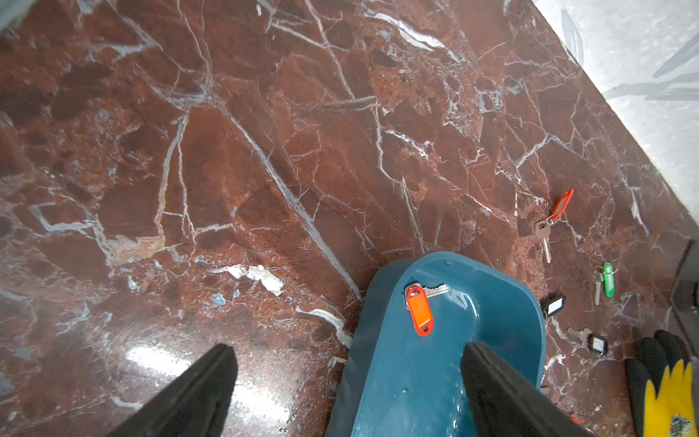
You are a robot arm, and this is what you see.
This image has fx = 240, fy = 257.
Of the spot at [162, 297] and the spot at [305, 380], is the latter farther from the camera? yes
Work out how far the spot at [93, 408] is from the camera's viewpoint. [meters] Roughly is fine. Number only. 0.16
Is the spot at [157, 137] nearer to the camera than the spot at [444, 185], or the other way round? spot at [157, 137]
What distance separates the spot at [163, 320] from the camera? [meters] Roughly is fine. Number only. 0.18
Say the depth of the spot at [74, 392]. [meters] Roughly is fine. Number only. 0.16
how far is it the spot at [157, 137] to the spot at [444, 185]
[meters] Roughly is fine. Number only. 0.26
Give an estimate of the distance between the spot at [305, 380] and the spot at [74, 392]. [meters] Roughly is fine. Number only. 0.15
